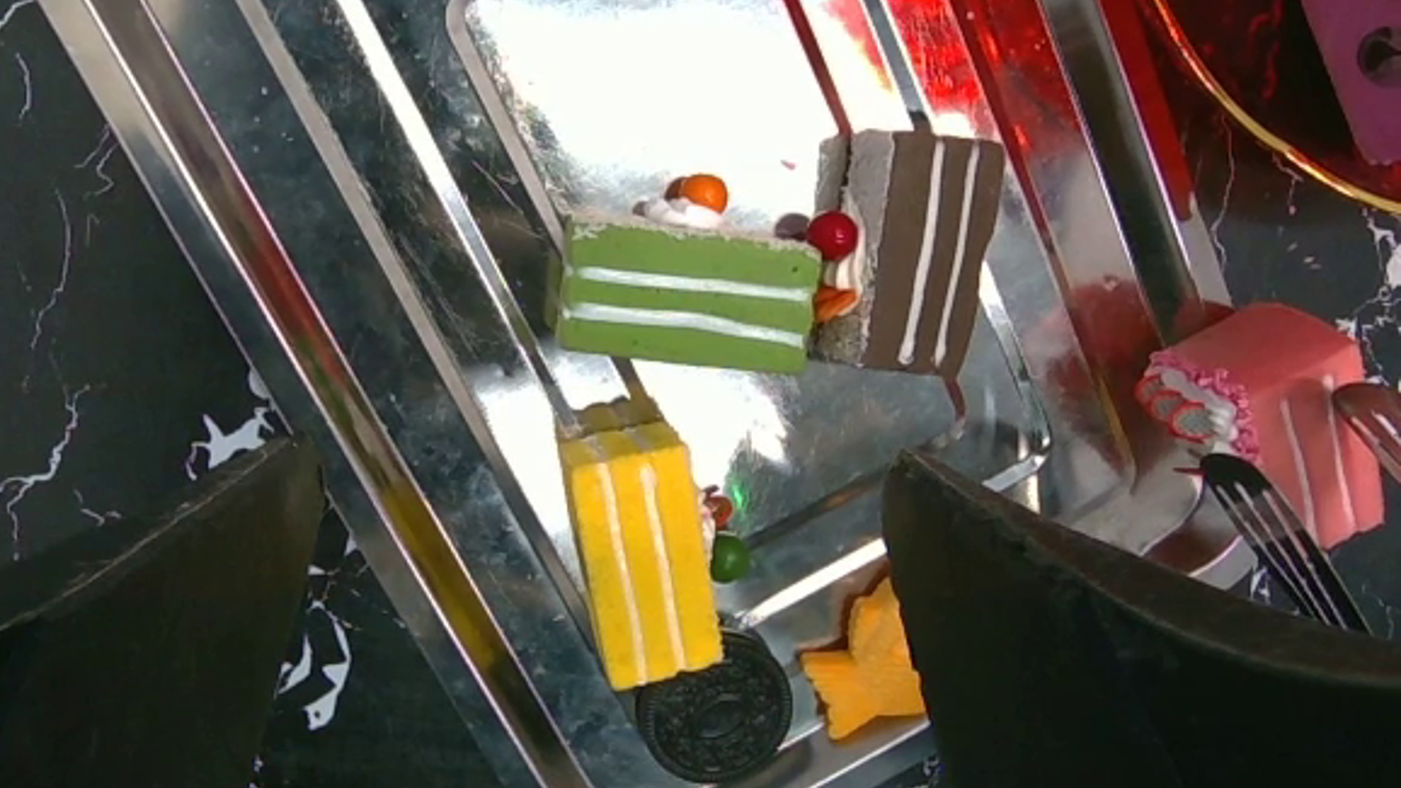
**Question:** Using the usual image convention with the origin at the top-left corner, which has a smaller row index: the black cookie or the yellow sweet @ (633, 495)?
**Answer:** the yellow sweet

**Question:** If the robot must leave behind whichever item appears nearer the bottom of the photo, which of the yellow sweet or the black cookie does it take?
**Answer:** the yellow sweet

